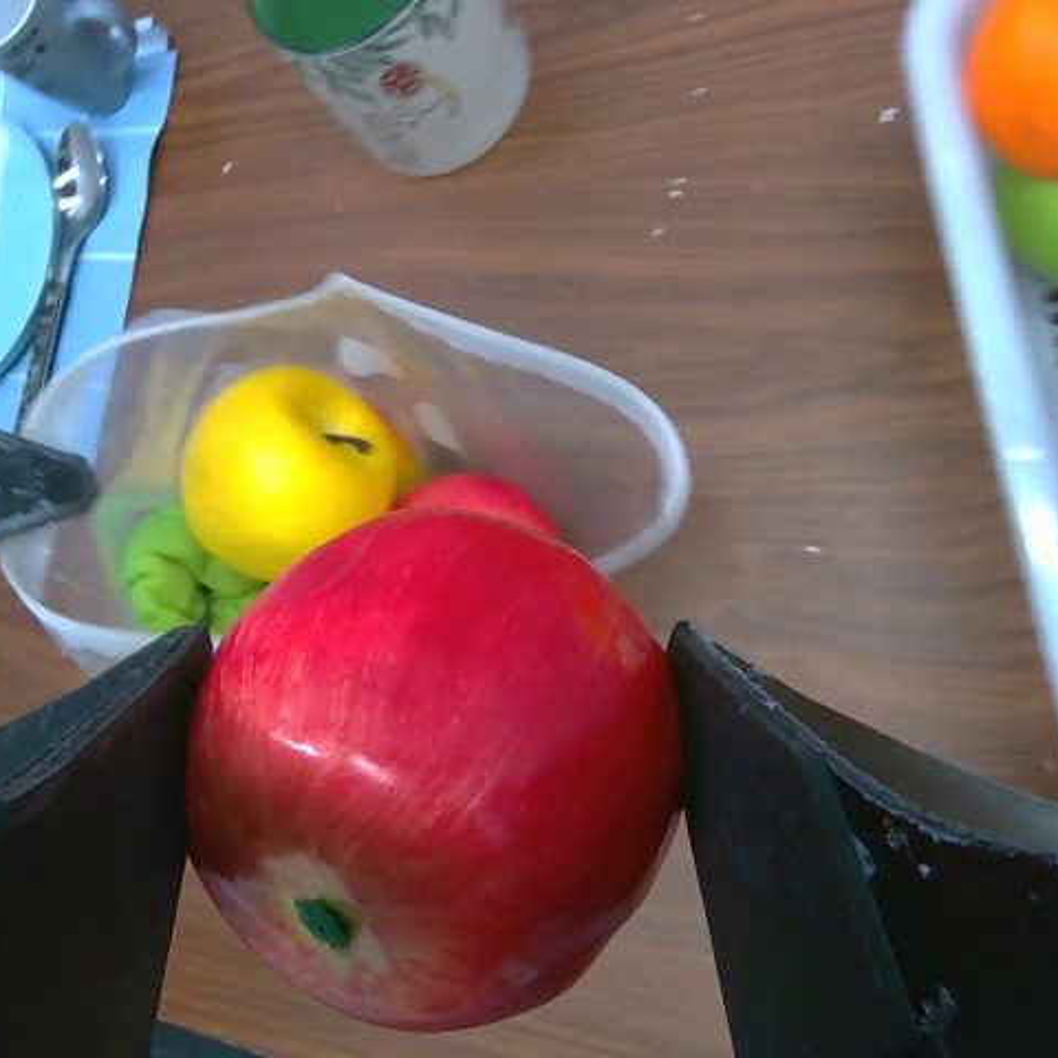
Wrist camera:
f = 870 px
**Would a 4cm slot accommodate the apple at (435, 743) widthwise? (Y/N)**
N

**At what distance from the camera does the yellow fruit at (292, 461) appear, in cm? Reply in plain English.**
The depth of the yellow fruit at (292, 461) is 27.6cm.

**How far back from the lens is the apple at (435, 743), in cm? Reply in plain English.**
The estimated depth of the apple at (435, 743) from the camera is 10.6cm.

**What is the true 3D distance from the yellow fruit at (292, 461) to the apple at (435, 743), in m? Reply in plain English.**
The direct distance between the yellow fruit at (292, 461) and the apple at (435, 743) works out to 0.184m.

